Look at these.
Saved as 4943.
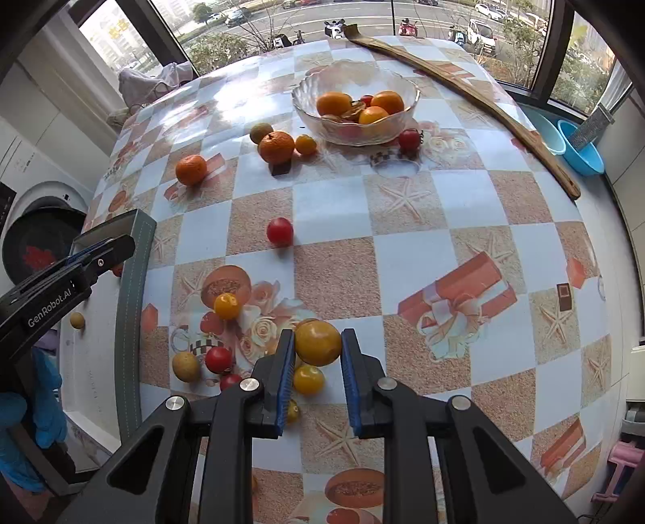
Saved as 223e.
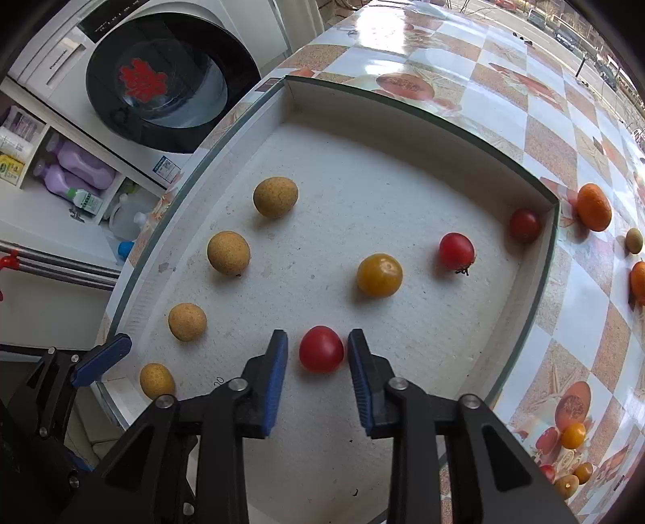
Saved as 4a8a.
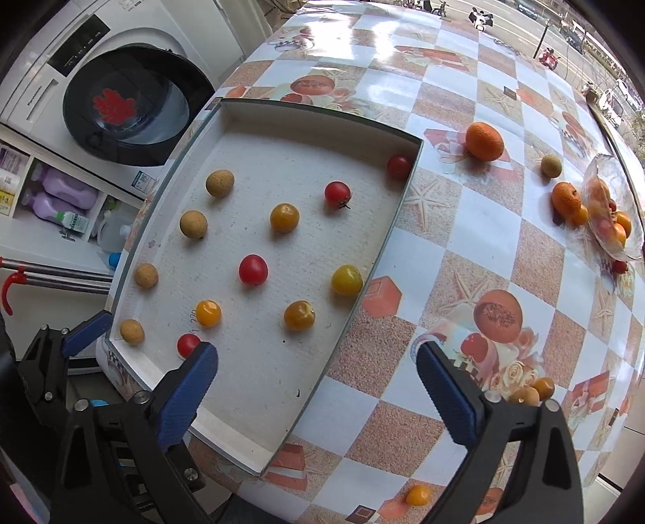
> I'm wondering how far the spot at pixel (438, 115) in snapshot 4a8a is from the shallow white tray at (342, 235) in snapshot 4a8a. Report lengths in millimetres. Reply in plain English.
Roughly 167 mm in a straight line.
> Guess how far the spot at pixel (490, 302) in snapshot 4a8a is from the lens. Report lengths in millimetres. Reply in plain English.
It's 162 mm away.
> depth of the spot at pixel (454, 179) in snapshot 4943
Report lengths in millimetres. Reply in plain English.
About 194 mm.
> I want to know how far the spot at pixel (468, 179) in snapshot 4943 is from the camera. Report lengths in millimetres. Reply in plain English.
That's 191 mm.
